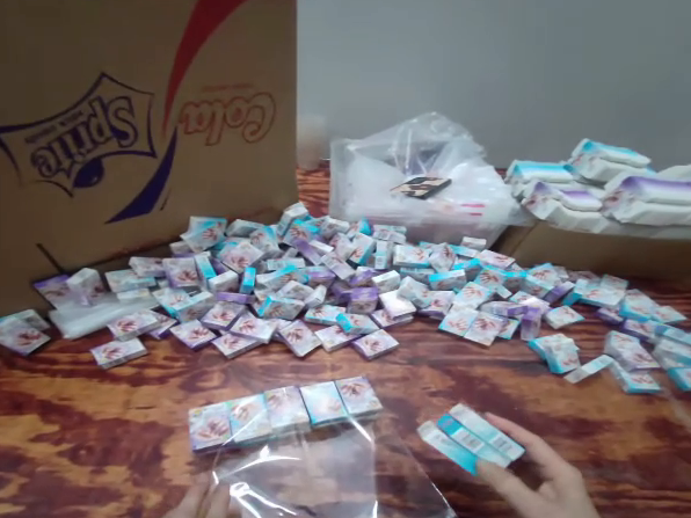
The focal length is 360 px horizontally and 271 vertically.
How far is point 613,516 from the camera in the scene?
0.342 meters

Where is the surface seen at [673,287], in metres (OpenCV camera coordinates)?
(0.661, 0.082, 0.749)

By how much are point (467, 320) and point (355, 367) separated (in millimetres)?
205

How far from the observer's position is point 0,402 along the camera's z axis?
0.398 meters

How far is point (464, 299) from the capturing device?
23.24 inches

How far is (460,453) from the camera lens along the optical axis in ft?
0.887

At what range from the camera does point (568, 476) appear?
0.826 ft

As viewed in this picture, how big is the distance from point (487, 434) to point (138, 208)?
0.546 meters

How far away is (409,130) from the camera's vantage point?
876 mm

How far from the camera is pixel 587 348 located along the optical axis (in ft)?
1.870

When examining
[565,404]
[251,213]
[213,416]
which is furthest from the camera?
[251,213]

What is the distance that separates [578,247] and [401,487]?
685 millimetres

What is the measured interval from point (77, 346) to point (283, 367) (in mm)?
301

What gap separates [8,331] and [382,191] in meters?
0.648

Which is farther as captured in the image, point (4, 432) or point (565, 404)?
point (565, 404)

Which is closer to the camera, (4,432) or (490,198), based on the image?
(4,432)

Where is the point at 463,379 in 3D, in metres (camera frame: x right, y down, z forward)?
(0.168, 0.226, 0.486)

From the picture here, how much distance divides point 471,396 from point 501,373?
7.8 centimetres

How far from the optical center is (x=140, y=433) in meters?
0.370

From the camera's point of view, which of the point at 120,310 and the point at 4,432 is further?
the point at 120,310

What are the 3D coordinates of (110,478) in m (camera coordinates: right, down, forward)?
(-0.252, 0.309, 0.326)

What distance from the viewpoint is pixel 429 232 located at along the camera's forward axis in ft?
2.318

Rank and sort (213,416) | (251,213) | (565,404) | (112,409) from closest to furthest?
(213,416), (112,409), (565,404), (251,213)
